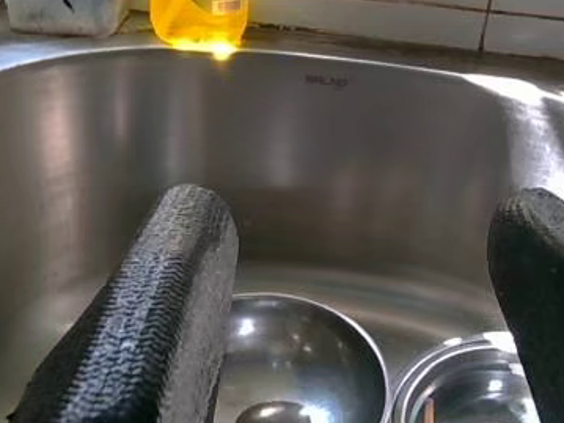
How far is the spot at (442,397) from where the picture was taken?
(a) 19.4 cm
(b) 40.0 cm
(b)
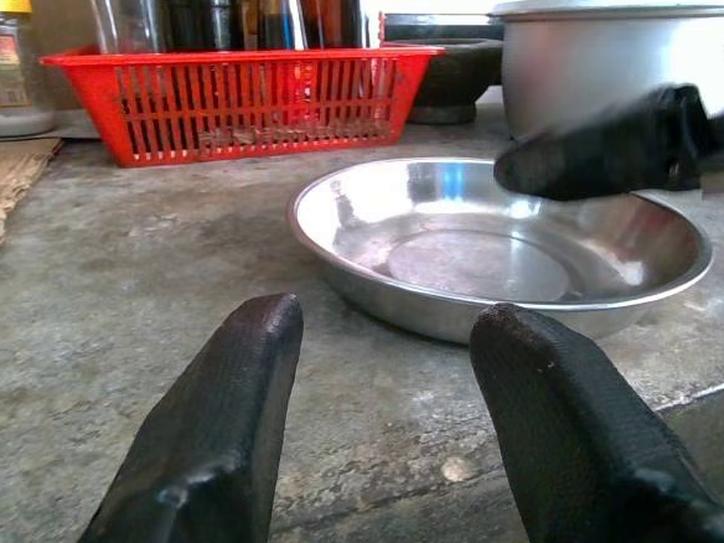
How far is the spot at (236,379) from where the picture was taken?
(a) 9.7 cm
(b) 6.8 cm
(b)
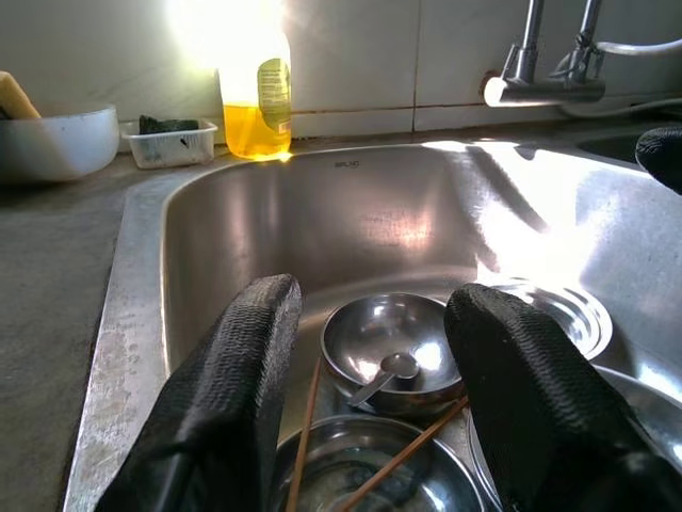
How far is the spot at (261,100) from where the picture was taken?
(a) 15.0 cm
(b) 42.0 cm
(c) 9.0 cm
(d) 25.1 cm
(b)
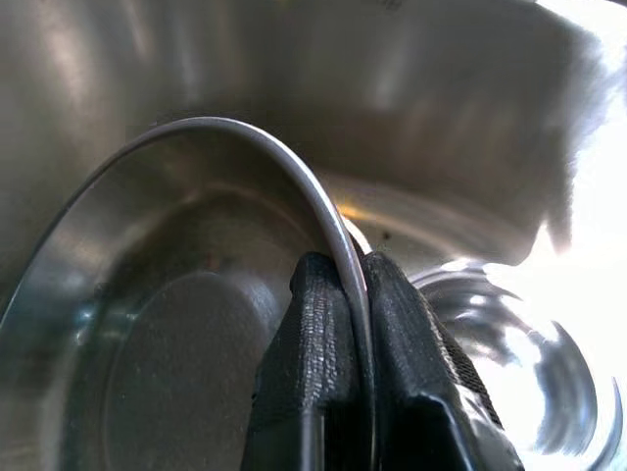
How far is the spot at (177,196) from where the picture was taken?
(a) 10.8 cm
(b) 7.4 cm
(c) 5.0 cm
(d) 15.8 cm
(d)
